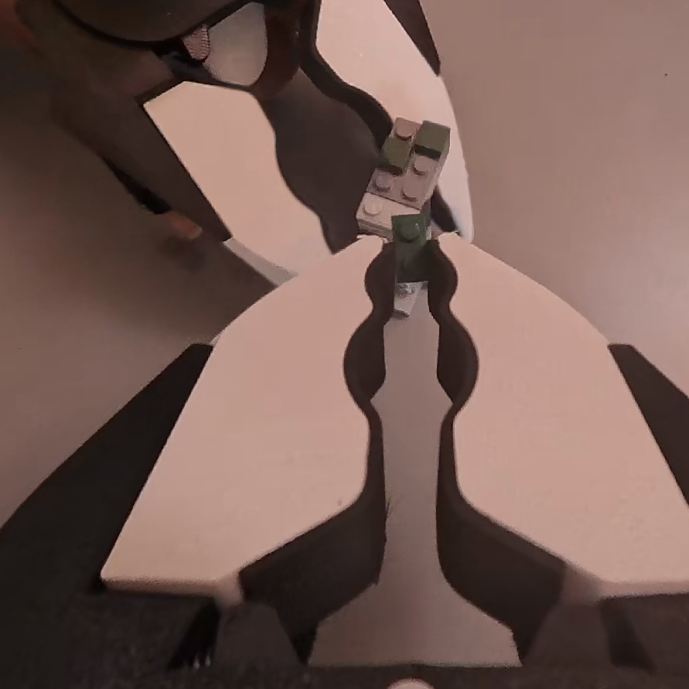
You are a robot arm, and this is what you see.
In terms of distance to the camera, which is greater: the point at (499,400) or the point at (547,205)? point at (547,205)
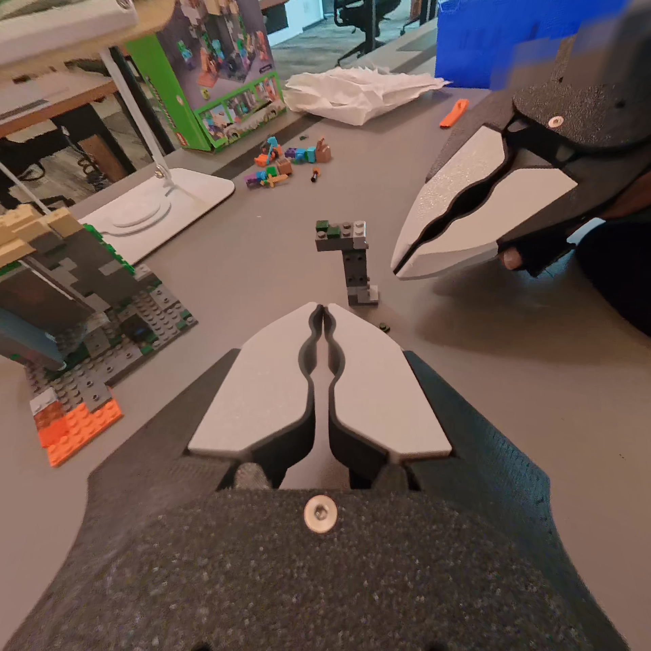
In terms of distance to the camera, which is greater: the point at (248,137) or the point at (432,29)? point at (432,29)
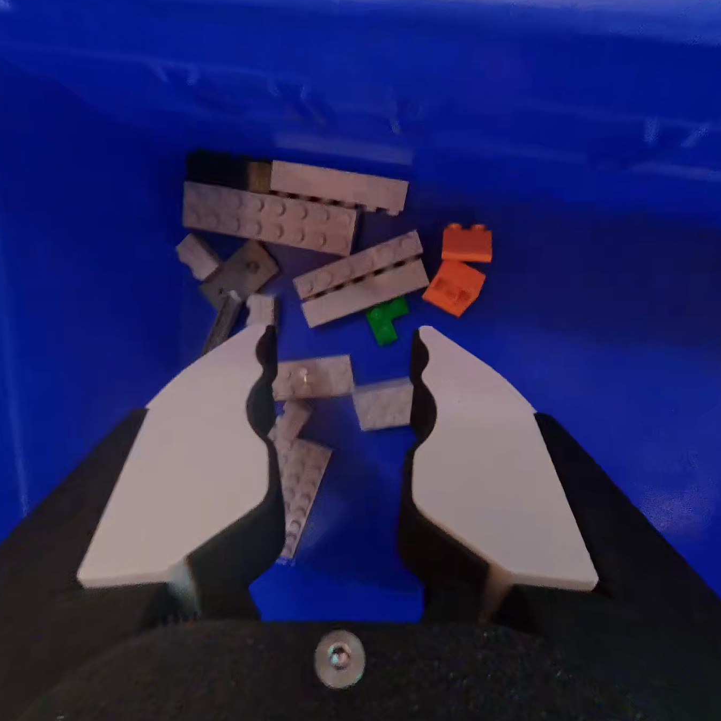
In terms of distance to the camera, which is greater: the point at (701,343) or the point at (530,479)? point at (701,343)
